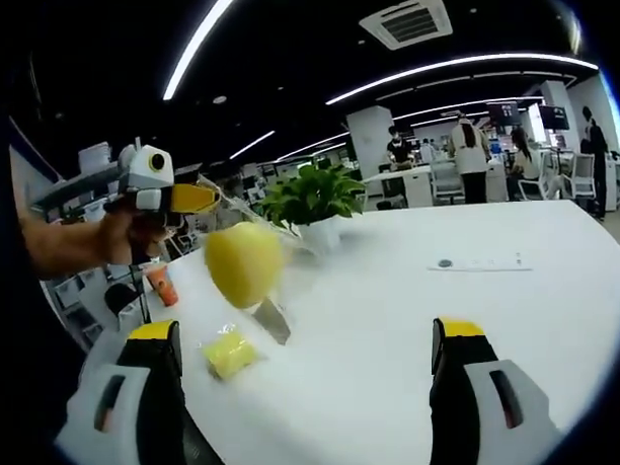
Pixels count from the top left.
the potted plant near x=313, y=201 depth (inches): 26.3
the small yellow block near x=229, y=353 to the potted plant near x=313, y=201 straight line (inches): 19.5
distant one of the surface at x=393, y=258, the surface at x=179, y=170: surface at x=179, y=170
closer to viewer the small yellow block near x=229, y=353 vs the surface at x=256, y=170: small yellow block near x=229, y=353
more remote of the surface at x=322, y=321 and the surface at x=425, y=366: surface at x=322, y=321
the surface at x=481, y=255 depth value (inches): 16.7
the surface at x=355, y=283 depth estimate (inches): 20.9
